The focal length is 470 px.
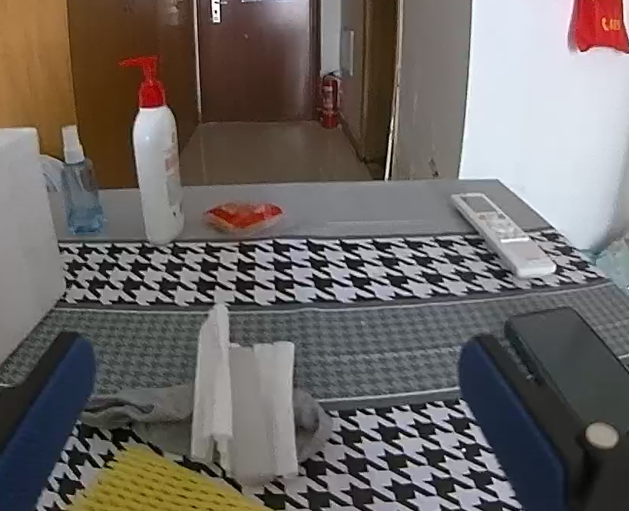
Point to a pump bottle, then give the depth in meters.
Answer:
(156, 157), 0.445 meters

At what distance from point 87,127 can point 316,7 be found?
2.658 meters

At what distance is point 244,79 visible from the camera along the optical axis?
3.690 metres

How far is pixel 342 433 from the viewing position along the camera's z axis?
0.285m

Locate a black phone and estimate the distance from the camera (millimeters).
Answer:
(582, 373), 304 millimeters

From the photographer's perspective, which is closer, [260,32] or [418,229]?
[418,229]

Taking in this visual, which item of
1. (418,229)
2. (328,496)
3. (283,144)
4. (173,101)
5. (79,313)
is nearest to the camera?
(328,496)

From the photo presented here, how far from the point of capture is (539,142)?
4.681ft

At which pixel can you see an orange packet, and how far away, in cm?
[240,215], 50.8 cm

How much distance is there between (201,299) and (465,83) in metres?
1.232

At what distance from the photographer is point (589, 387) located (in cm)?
29.1

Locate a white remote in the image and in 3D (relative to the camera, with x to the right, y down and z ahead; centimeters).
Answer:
(502, 232), at (20.6, -2.1, 48.7)

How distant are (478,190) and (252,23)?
342.1cm

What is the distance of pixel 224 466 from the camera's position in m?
0.245

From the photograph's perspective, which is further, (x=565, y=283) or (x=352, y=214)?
(x=352, y=214)

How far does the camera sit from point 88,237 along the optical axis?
49.8cm

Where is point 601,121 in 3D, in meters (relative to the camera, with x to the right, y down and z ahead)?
(1.036, -0.443, 1.402)

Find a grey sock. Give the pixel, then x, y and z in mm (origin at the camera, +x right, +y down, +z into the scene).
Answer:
[120, 408], at (-115, 96, 260)

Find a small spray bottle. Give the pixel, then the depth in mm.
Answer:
(80, 184), 483 mm

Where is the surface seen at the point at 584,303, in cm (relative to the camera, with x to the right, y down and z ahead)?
(26.2, 5.2, 40.2)

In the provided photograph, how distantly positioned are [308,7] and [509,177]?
271.6 centimetres

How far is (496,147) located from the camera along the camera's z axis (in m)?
1.426

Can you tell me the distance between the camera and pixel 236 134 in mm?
3516
